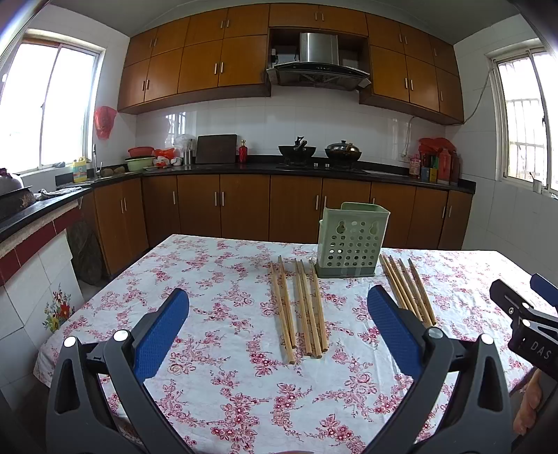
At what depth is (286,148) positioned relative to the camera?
5.274ft

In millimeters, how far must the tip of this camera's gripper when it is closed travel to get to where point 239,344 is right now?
167

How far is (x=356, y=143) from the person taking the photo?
6.149 feet

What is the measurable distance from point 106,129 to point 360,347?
2.370 meters

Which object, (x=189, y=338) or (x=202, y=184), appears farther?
(x=202, y=184)

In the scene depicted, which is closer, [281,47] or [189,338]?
[189,338]

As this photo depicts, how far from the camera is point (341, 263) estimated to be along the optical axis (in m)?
0.402

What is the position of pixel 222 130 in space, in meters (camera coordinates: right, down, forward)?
(-0.547, -0.946, 1.916)

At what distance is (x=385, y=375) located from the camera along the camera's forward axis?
0.615 ft

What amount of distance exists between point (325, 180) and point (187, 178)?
102.7cm

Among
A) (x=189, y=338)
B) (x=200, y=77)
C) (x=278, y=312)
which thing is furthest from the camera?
(x=200, y=77)

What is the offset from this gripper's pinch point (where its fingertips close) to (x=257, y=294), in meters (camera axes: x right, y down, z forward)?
(-0.036, 0.079, 0.219)

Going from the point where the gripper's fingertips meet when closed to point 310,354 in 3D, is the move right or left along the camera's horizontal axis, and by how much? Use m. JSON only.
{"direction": "right", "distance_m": 0.039}

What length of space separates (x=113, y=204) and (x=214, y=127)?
121.5 cm

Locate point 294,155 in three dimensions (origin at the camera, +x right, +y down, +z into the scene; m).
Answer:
(0.125, -0.558, 1.620)

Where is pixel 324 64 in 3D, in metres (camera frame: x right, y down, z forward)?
(0.350, -1.241, 1.281)

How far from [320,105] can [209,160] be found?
3.879 ft

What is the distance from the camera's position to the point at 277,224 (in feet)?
5.218

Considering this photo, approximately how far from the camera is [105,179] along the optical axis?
1132 millimetres

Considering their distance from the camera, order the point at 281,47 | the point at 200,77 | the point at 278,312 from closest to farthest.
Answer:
the point at 278,312
the point at 200,77
the point at 281,47

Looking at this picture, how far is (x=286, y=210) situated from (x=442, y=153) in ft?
5.226

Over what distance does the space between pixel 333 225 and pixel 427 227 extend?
162.8cm

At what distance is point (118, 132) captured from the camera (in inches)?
65.05

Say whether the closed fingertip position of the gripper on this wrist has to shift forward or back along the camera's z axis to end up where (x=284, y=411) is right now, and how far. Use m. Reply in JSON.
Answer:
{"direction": "forward", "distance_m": 0.023}

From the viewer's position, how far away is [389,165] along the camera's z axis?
75.02 inches

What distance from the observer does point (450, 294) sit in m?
0.325

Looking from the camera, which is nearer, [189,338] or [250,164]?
[189,338]
